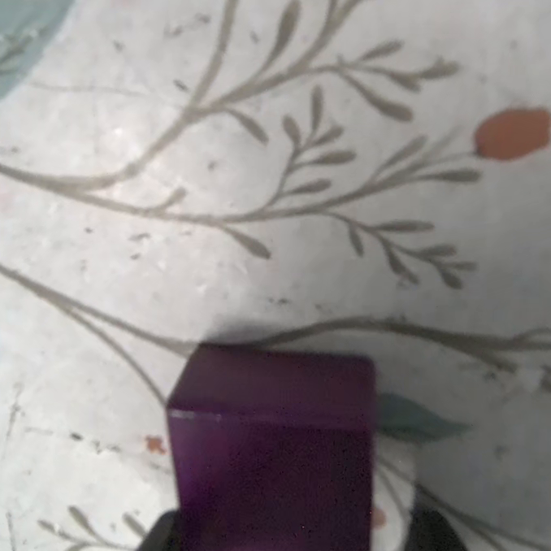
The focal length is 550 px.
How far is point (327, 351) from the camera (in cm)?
8.4
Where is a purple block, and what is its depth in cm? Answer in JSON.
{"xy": [268, 414], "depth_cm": 7.4}
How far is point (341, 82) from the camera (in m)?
0.070
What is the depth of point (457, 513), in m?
0.093
